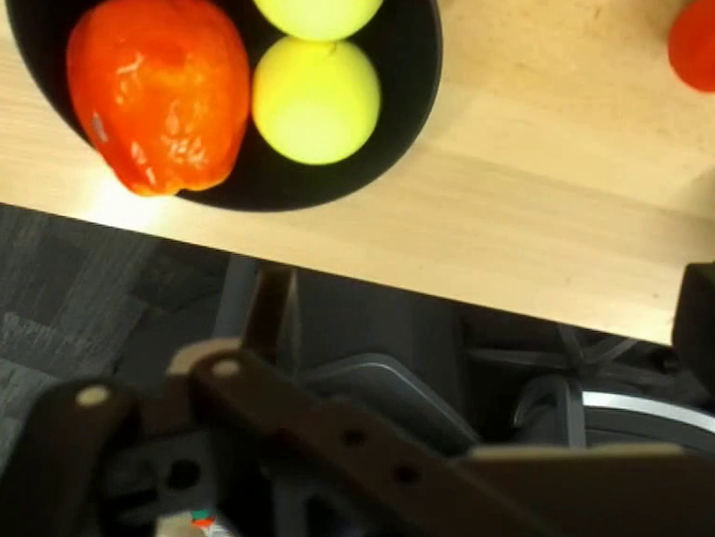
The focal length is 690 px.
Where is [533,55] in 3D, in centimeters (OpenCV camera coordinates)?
(8.1, -9.8, 31.4)

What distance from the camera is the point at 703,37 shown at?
28.1 cm

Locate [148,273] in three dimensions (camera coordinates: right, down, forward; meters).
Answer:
(-0.453, 0.010, 1.520)

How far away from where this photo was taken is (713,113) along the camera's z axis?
0.33 m

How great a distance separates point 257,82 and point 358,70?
0.04m

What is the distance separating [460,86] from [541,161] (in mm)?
60

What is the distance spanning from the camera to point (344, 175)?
321 mm

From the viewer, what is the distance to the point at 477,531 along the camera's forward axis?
7.1cm

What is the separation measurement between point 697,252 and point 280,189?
0.782 feet

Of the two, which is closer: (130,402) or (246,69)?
(130,402)

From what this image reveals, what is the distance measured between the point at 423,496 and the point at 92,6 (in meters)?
0.29

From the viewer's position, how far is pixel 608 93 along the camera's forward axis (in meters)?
0.32

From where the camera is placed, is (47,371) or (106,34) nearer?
(106,34)

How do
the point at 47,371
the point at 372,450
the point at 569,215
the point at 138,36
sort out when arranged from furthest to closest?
the point at 47,371 > the point at 569,215 > the point at 138,36 > the point at 372,450

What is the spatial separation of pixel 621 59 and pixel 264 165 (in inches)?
6.87

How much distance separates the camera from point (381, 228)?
394mm

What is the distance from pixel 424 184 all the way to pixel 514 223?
0.06m

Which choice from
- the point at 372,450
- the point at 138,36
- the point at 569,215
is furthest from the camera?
the point at 569,215

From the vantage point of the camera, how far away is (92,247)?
58.71 inches

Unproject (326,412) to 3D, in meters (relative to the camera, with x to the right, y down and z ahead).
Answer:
(-0.004, 0.019, 0.091)

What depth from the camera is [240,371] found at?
0.11 metres

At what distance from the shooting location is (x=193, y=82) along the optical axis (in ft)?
0.91

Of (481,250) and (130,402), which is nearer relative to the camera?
(130,402)
